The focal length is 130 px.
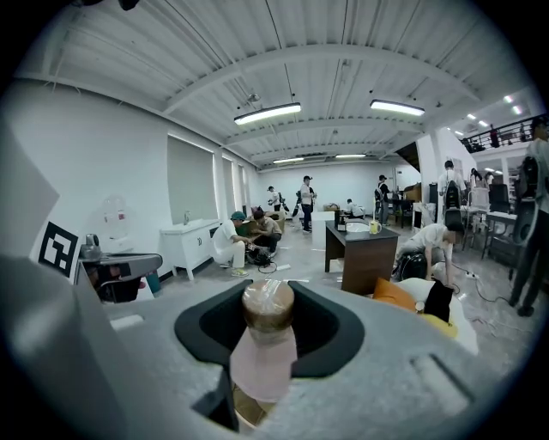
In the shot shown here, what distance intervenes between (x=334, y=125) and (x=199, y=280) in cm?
401.7

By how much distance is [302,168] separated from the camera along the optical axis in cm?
476.8

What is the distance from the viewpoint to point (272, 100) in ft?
6.135

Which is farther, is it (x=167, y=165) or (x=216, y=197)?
(x=216, y=197)

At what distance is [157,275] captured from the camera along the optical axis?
4.546ft

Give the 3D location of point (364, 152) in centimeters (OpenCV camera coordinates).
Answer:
(341.3, -231.0, 383.5)

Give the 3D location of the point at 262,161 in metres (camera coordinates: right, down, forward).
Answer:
(-0.359, -2.194, 4.942)

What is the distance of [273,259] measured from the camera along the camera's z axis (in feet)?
7.497

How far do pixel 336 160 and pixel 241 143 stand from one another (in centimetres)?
349.0

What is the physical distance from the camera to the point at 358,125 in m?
2.317

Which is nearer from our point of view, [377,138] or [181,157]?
[181,157]

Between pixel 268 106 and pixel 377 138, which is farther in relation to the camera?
pixel 377 138

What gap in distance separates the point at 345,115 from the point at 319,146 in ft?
5.935

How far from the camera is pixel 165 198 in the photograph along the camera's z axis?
1.794 m

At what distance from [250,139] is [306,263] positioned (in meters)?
3.102

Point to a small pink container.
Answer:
[262,344]

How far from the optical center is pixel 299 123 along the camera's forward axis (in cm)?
263.0

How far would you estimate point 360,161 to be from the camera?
4.175m
